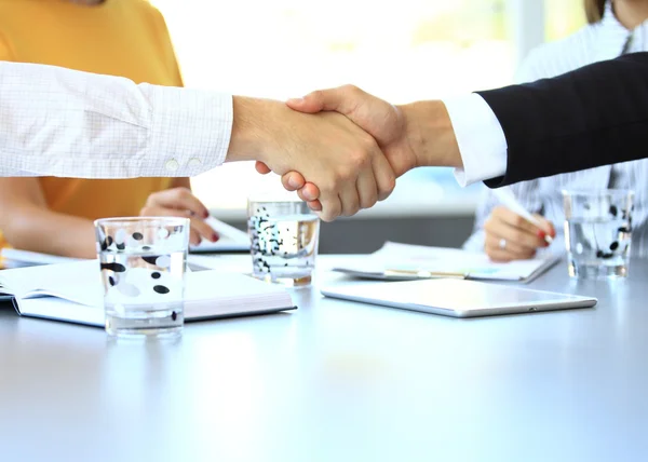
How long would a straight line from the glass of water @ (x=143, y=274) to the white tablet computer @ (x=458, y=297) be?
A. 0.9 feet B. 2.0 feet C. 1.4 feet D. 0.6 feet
A

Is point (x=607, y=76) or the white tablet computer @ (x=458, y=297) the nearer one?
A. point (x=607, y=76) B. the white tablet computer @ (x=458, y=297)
B

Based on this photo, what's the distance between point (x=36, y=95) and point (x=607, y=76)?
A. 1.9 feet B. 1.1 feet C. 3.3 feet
A

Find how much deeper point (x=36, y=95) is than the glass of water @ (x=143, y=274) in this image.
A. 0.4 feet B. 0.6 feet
B

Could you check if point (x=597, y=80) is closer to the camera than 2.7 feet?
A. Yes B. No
B

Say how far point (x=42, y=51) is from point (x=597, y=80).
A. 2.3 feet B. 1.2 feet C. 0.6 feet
A

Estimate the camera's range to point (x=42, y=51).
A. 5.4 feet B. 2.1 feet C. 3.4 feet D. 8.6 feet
A

